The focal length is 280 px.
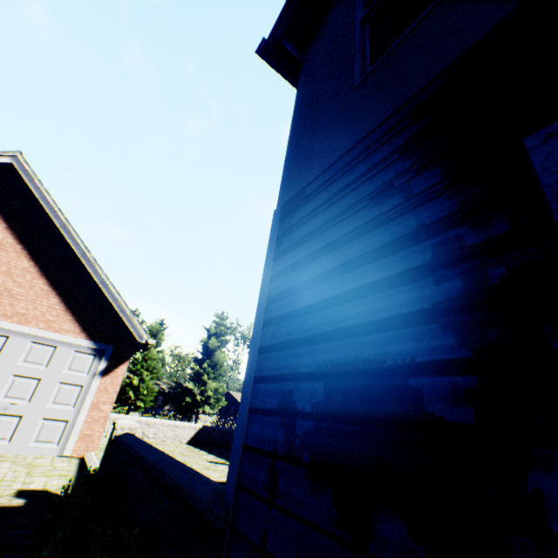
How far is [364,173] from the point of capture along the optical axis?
2.08 metres

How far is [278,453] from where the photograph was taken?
5.67ft

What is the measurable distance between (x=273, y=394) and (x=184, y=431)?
43.8ft

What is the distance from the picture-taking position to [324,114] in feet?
10.1

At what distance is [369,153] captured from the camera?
83.6 inches

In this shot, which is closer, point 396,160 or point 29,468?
point 396,160

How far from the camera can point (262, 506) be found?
65.9 inches

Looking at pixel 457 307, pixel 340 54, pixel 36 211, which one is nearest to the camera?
pixel 457 307

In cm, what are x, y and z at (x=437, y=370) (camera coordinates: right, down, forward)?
(66, 38, 116)

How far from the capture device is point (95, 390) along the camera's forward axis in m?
8.34

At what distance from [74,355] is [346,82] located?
9.73 meters

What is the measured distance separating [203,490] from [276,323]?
1.45m

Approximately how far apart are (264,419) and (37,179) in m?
10.7

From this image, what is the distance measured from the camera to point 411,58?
7.00 feet

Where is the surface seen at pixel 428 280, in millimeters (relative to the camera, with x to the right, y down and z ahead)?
(717, 6, 1338)

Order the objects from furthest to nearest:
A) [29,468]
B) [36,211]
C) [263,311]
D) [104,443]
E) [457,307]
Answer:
[104,443], [36,211], [29,468], [263,311], [457,307]

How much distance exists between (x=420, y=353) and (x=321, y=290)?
2.78 ft

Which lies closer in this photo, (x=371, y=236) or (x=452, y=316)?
(x=452, y=316)

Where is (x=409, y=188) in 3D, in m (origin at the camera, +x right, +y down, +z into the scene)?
(0.77, -0.54, 1.66)

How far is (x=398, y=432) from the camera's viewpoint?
1189 millimetres

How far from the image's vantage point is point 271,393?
6.59 ft

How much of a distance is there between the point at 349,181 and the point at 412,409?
167 cm

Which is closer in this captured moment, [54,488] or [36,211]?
[54,488]
